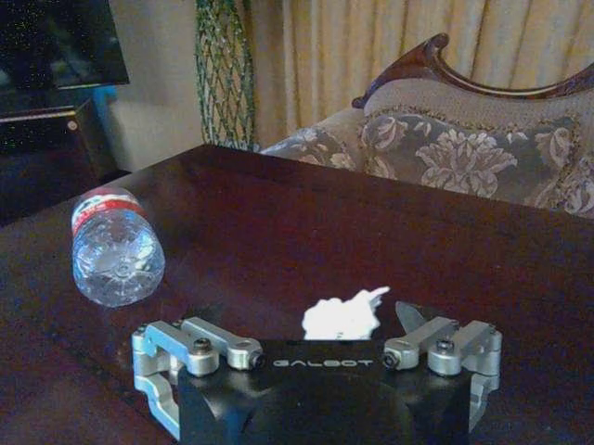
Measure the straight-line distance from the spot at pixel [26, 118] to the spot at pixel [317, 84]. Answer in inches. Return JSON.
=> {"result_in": 63.1}
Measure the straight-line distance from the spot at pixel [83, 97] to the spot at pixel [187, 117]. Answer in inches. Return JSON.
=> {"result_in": 30.7}
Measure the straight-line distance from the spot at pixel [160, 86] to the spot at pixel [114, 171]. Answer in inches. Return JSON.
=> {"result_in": 25.9}
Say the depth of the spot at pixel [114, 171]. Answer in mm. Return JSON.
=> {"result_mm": 2394}
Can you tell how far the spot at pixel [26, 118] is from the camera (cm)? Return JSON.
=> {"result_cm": 178.8}
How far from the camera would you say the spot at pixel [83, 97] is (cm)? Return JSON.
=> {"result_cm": 208.3}
